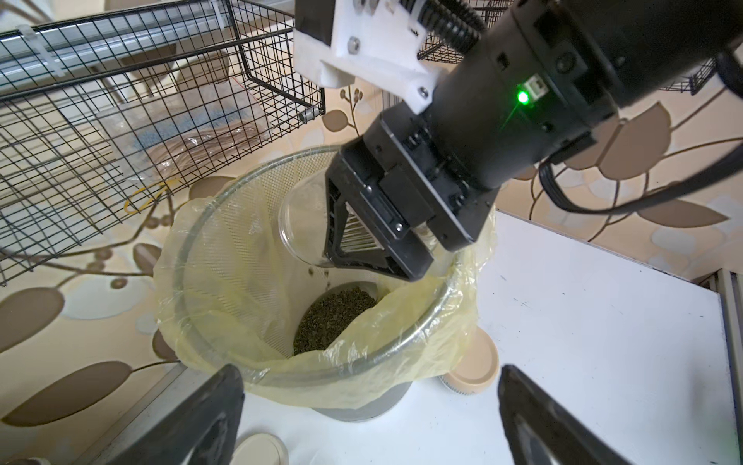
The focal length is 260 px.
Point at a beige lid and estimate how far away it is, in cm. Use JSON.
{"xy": [470, 378], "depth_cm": 33.0}
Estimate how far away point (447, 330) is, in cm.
18.3
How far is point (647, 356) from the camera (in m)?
0.400
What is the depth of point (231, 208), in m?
0.290
